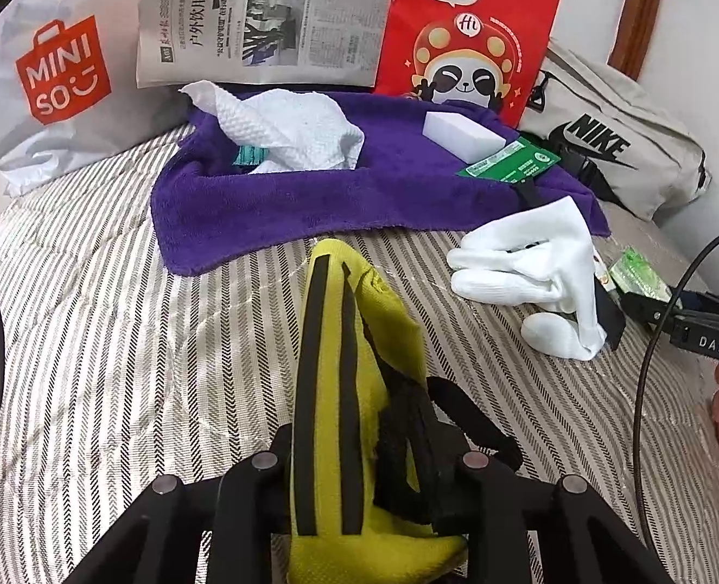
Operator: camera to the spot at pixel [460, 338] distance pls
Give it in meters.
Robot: Roughly 0.159 m
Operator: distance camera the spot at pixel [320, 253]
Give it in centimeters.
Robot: Roughly 11.5 cm
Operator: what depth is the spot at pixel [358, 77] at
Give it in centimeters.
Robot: Roughly 33.0 cm
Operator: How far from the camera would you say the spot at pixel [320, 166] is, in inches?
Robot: Roughly 8.4 in
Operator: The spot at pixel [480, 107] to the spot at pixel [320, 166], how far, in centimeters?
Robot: Roughly 28.4 cm
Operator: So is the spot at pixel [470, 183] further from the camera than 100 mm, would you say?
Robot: Yes
